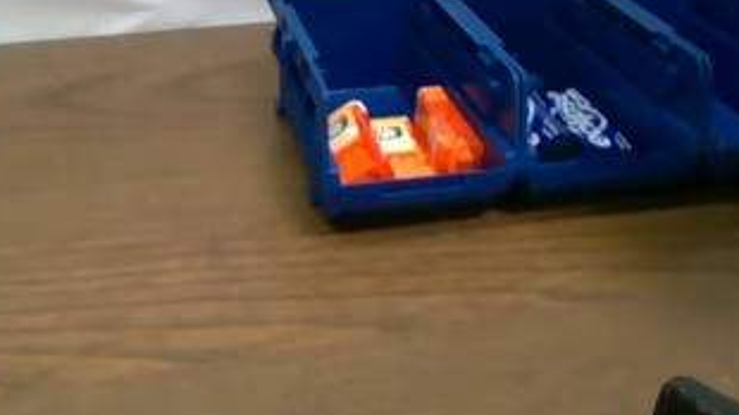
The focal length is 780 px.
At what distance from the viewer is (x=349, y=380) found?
325 mm

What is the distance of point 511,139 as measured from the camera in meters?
0.39

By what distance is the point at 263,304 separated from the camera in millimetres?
356

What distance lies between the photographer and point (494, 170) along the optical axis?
0.39 m

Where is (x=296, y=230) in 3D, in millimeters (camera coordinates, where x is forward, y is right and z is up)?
(403, -39, -11)

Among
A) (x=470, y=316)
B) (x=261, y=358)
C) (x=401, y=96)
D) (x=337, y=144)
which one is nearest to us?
(x=261, y=358)

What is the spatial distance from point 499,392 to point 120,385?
0.503 feet

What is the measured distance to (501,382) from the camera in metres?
0.33

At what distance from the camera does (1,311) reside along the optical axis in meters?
0.34

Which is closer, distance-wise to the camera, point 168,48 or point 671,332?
point 671,332

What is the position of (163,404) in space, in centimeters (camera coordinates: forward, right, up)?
(30.7, -8.3, -7.8)

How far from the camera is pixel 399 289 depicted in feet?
1.22

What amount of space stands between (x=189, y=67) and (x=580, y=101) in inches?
10.53

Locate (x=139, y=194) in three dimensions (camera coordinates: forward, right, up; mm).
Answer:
(419, -128, 7)

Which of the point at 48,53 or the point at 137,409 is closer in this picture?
the point at 137,409

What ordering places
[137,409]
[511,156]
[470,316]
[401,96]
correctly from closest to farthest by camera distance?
1. [137,409]
2. [470,316]
3. [511,156]
4. [401,96]

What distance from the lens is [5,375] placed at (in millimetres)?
310

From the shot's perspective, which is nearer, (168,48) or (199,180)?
(199,180)

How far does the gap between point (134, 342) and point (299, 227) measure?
109mm

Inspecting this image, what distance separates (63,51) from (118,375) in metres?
0.33

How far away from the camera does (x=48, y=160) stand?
0.44 m

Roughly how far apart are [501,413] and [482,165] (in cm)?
13.6

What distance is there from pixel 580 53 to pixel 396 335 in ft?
0.80
